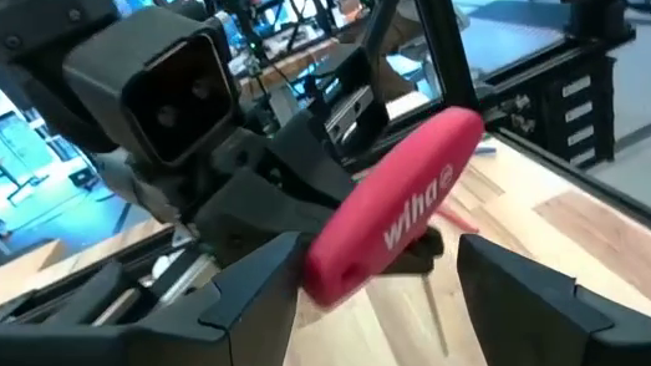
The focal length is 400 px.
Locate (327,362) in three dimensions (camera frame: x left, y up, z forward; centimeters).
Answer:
(-0.2, -14.8, 33.1)

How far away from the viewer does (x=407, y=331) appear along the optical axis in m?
0.324

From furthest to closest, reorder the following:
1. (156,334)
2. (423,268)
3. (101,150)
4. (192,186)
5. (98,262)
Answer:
(98,262), (101,150), (192,186), (423,268), (156,334)

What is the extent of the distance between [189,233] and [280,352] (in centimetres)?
9.7

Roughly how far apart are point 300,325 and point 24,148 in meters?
4.640

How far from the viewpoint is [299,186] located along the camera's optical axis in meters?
0.166

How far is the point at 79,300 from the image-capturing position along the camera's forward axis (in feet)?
0.454

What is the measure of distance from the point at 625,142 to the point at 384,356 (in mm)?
1809

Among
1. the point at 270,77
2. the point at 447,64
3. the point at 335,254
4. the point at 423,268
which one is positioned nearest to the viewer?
the point at 335,254

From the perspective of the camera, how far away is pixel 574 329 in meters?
0.058

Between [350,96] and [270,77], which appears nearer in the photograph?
[350,96]

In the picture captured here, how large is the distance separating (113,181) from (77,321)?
112 millimetres

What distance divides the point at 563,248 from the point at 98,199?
3.941 metres

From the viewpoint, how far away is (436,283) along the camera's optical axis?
1.152 feet

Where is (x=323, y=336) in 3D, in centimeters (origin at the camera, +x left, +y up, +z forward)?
(0.2, -13.5, 35.5)

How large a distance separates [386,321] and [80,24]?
293 mm

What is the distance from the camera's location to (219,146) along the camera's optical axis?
6.93 inches

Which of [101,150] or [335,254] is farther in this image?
[101,150]

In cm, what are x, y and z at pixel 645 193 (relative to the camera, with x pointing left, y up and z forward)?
(-113.8, -3.8, 136.5)

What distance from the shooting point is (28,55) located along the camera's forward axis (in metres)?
0.180

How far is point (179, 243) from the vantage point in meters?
0.568

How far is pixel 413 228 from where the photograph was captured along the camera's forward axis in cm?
11.1

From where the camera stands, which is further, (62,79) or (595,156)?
(595,156)
